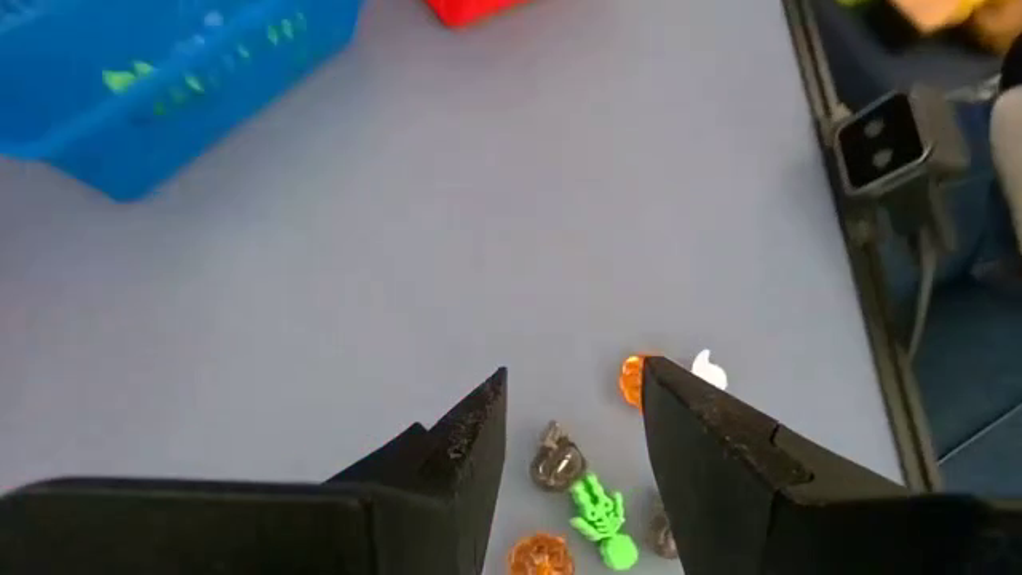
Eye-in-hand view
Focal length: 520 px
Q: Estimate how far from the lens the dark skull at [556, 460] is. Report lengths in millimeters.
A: 186 mm
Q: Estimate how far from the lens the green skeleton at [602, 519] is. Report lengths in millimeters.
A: 189 mm
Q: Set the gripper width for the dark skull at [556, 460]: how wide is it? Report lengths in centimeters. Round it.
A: 2 cm
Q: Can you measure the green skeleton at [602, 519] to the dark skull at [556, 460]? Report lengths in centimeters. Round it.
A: 3 cm
